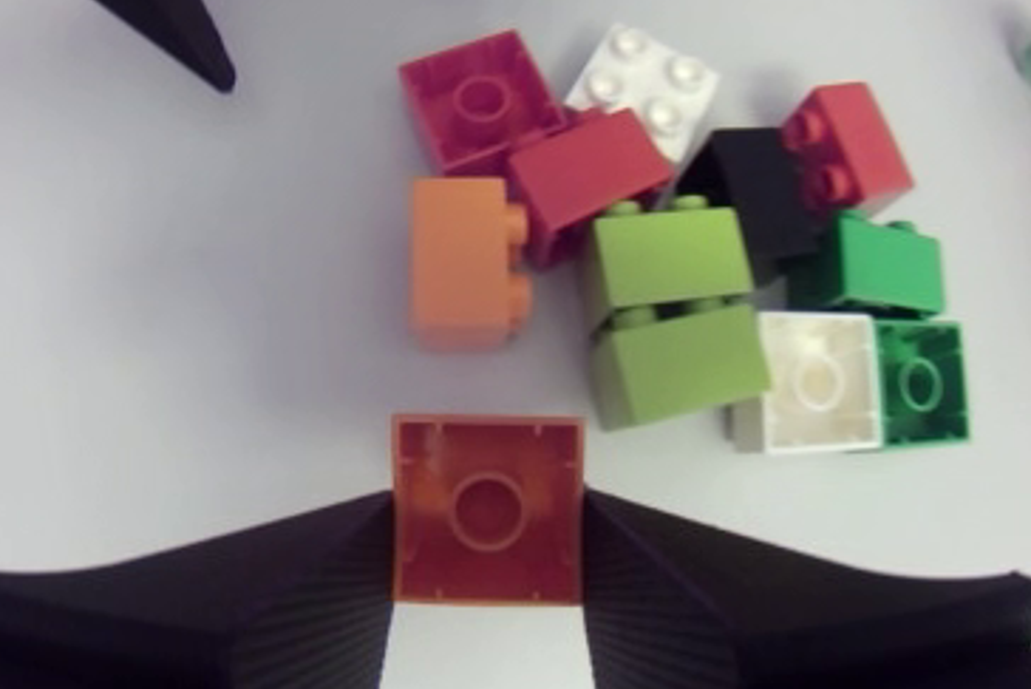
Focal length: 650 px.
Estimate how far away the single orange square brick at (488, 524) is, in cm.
10.6
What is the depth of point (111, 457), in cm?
14.7
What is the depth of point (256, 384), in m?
0.15
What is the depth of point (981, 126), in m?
0.18
